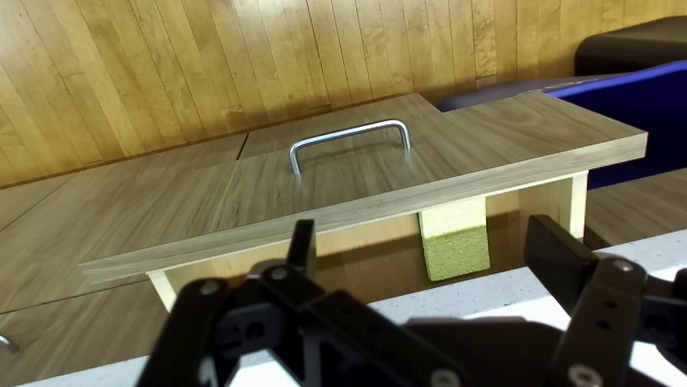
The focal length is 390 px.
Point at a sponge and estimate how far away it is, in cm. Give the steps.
Position in the image: (454, 222)
Opposite edges: (423, 244), (487, 234)
Span in pixels = √((487 - 423)² + (244 - 234)²) = 65 px
Actual span ≈ 6.9 cm
Depth = focal length × actual span / span in pixels = 390 × 6.9 / 65 = 41.4 cm
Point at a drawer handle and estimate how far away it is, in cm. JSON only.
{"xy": [6, 340], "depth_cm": 40.4}
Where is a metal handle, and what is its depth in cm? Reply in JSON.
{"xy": [342, 133], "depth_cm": 33.9}
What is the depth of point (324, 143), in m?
0.409
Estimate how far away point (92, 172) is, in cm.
96.3
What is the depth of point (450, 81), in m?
1.072
